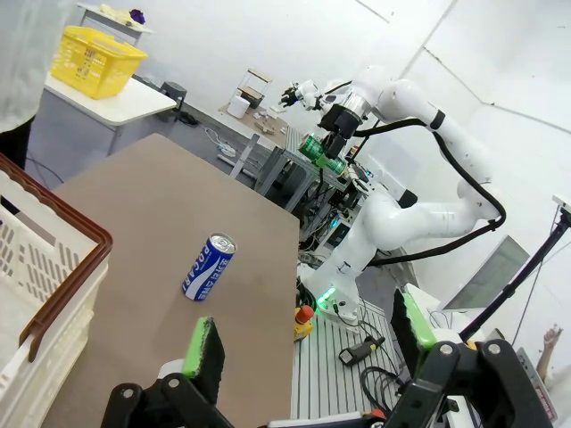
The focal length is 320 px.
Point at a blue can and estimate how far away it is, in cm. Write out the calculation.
Position in the image: (208, 267)
Edge pixels: (197, 260), (221, 274)
Span in the image = √((221 - 197)² + (274 - 260)²) = 28 px
True span ≈ 4.7 cm
Distance from the camera = focal length · true span / span in the image = 320 · 4.7 / 28 = 53.7 cm
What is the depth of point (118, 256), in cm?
53.5
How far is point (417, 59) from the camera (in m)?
3.072
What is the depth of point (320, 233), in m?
2.943
